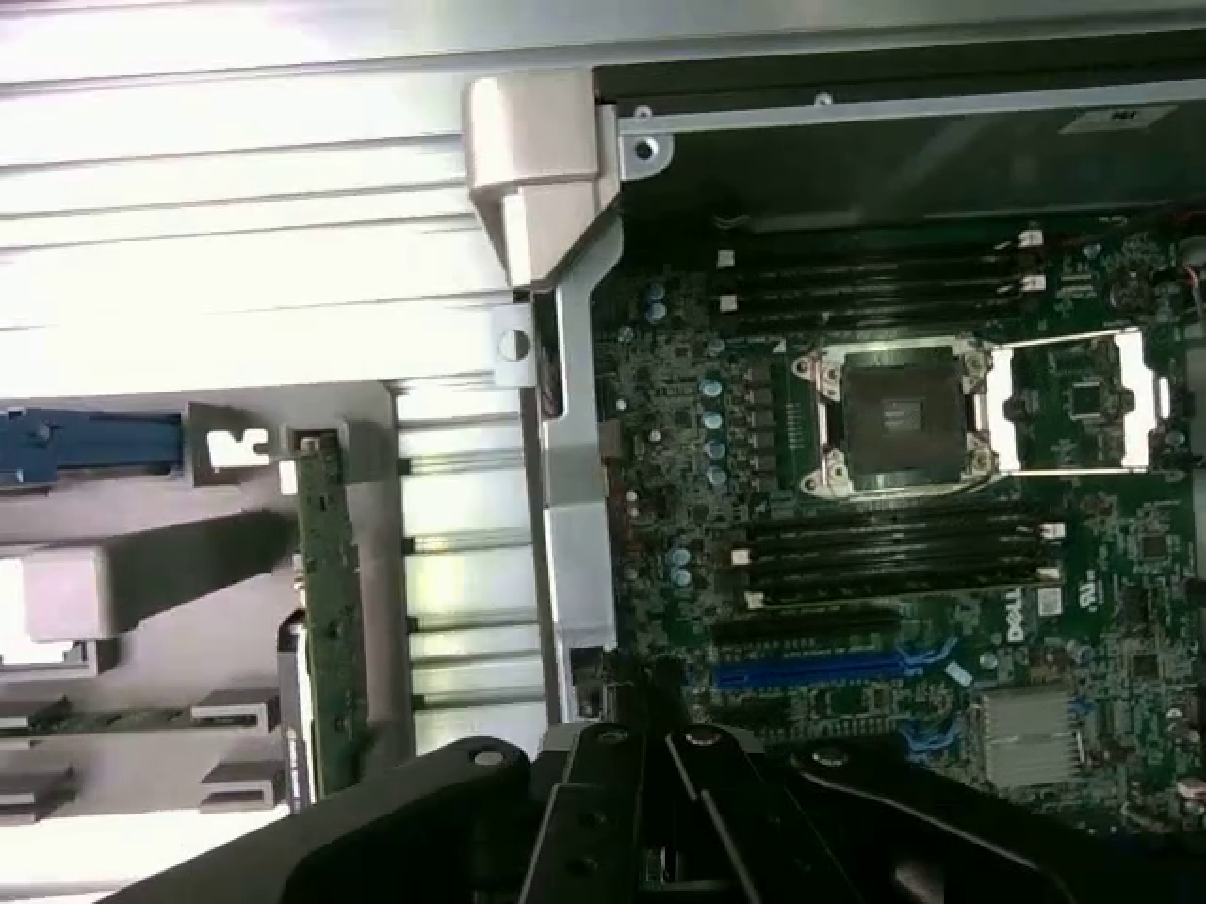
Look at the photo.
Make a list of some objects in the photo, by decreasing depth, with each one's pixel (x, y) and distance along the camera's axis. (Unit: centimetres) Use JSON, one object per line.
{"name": "blue plastic part", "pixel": [916, 742], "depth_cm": 35.8}
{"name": "black RAM slot", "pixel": [961, 515], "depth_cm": 35.5}
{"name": "black RAM slot", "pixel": [903, 533], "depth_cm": 35.5}
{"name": "green computer motherboard", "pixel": [926, 488], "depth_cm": 35.5}
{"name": "black RAM slot", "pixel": [933, 554], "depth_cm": 35.5}
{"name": "black RAM slot", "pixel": [909, 582], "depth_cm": 35.5}
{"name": "blue plastic part", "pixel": [897, 663], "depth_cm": 35.5}
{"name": "black RAM slot", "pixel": [920, 575], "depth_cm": 35.5}
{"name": "black RAM slot", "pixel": [845, 620], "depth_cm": 35.4}
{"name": "open metal computer case", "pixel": [860, 387], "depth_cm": 35.2}
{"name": "black RAM slot", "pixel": [862, 307], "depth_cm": 35.2}
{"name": "black RAM slot", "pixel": [973, 311], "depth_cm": 35.2}
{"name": "black RAM slot", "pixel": [933, 272], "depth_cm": 35.2}
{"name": "black RAM slot", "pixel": [784, 292], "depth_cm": 35.0}
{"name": "black RAM slot", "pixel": [781, 249], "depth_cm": 34.9}
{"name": "blue plastic part", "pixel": [36, 445], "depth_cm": 24.0}

